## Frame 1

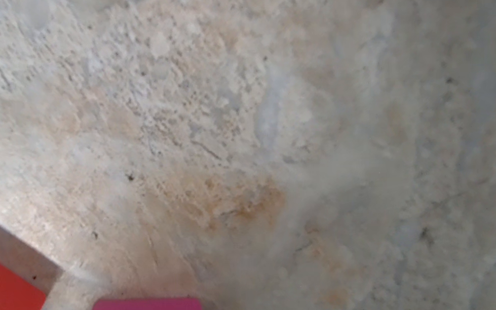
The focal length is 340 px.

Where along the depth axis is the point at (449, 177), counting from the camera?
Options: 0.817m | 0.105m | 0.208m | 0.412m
0.105m
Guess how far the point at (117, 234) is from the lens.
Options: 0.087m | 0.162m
0.087m
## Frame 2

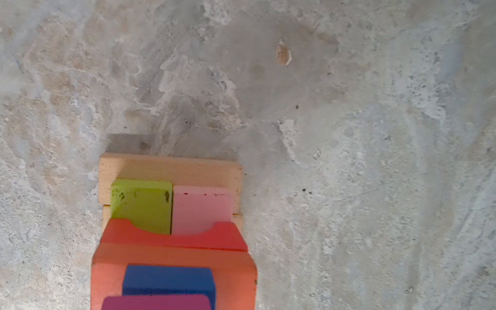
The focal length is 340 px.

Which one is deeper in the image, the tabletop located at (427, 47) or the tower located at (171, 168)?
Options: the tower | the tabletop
the tabletop
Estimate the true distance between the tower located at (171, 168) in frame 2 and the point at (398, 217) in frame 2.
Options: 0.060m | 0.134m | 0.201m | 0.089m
0.134m
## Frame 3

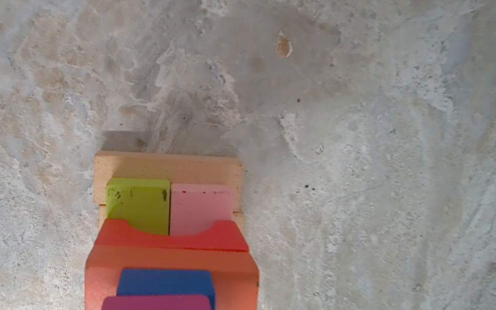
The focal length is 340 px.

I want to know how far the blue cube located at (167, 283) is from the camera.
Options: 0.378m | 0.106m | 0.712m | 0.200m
0.106m
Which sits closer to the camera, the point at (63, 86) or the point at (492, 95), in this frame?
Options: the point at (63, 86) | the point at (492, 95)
the point at (63, 86)
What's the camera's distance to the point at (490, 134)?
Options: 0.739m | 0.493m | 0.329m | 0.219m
0.219m
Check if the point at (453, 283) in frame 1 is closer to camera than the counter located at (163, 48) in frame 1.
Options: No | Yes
No
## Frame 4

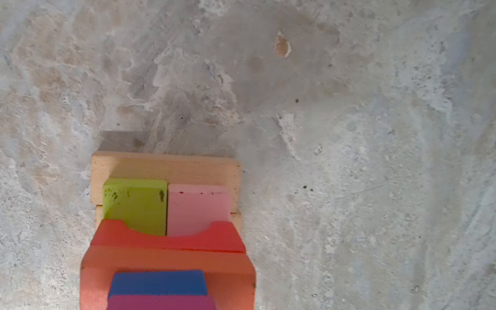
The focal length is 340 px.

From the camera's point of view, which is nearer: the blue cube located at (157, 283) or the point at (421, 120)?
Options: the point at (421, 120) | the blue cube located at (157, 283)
the blue cube located at (157, 283)
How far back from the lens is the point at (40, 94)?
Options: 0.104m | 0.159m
0.159m
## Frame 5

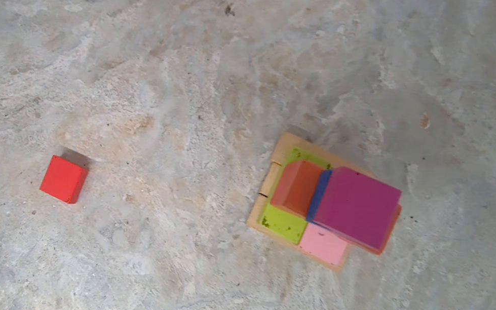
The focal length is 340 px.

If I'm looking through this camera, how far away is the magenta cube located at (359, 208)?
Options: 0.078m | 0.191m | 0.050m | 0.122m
0.191m
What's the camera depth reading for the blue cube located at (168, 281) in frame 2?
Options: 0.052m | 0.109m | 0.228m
0.109m
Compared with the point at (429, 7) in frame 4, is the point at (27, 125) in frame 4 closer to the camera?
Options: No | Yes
Yes
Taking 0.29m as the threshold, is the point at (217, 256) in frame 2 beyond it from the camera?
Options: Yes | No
No
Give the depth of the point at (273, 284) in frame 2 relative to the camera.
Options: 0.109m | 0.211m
0.211m
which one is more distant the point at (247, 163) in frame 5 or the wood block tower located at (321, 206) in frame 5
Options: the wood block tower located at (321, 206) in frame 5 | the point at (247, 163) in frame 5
the point at (247, 163) in frame 5
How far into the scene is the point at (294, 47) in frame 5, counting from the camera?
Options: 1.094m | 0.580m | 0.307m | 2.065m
0.307m
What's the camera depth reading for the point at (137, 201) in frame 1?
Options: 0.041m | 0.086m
0.086m
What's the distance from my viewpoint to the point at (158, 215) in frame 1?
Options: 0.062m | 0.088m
0.088m
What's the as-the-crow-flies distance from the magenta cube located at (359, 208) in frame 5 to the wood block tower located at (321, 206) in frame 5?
0.018m
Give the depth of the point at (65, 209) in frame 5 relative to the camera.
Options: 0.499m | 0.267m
0.267m
